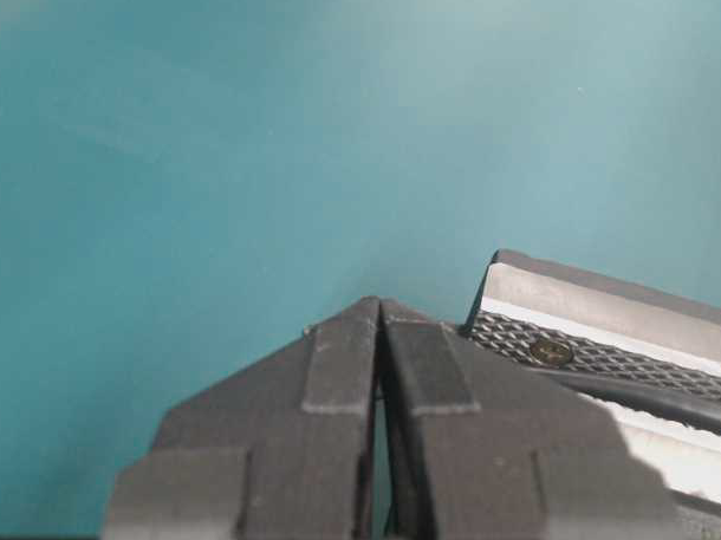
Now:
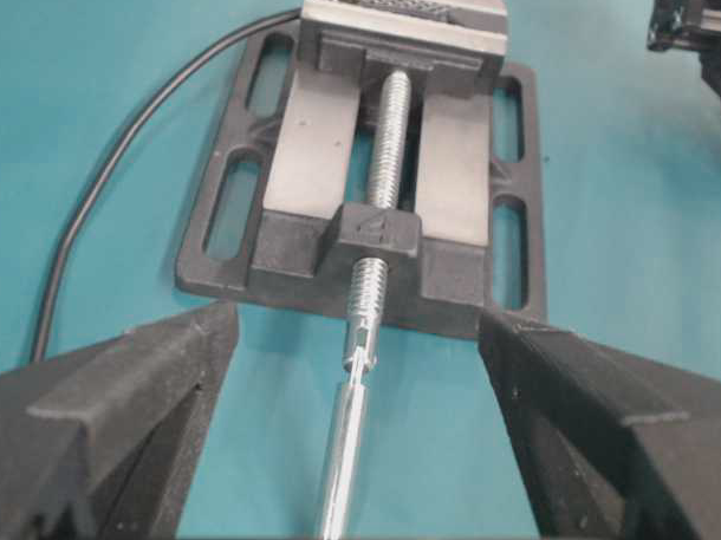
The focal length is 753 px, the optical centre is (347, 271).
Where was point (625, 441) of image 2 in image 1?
on the gripper
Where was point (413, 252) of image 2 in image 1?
out of view
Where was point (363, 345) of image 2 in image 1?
out of view
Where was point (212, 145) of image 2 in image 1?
out of view
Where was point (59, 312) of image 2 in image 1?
out of view
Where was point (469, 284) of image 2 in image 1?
out of view
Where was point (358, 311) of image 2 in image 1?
out of view
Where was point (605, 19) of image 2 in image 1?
out of view
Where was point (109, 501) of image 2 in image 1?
on the gripper
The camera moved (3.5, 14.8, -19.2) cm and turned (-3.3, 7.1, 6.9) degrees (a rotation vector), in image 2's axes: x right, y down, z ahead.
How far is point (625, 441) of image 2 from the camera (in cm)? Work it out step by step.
Match in image 1: it moves with the camera, so can't triangulate
Depth ≈ 9.7 cm
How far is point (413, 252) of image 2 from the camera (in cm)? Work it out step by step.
Match in image 1: out of view, so can't triangulate
Depth ≈ 29.5 cm
